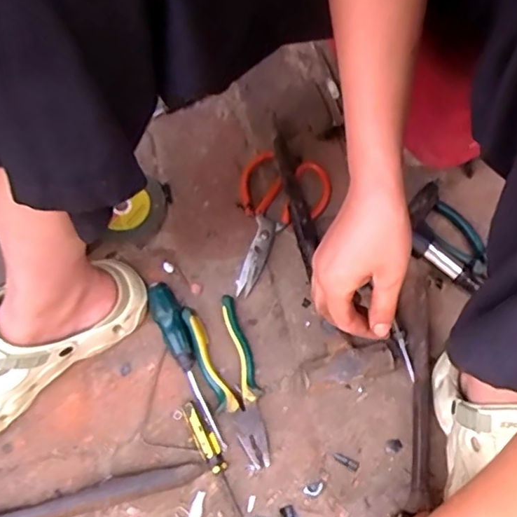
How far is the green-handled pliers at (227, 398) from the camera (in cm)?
58.5
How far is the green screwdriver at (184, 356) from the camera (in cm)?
58.5
